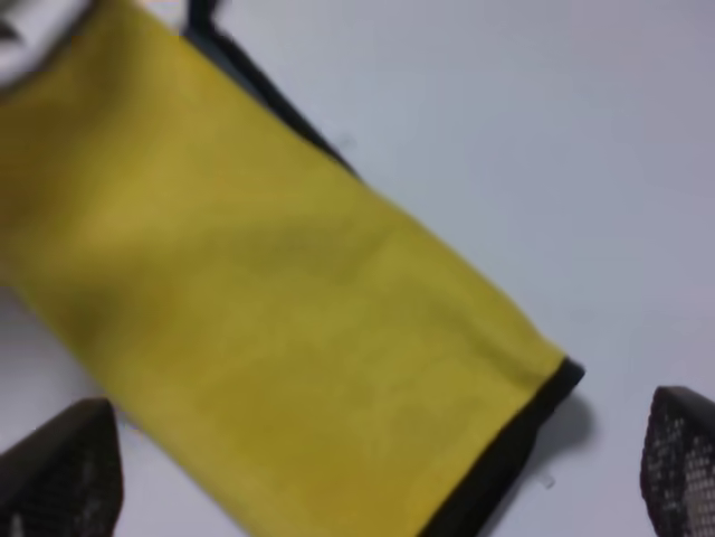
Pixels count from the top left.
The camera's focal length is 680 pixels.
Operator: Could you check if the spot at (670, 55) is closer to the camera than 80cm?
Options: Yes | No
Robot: Yes
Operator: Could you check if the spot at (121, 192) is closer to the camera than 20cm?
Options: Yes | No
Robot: No
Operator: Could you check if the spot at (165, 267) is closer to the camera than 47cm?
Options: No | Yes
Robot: Yes
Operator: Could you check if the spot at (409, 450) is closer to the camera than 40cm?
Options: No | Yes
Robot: Yes
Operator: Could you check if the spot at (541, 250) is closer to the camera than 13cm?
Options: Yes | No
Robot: No
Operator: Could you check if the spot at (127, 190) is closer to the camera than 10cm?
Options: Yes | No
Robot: No
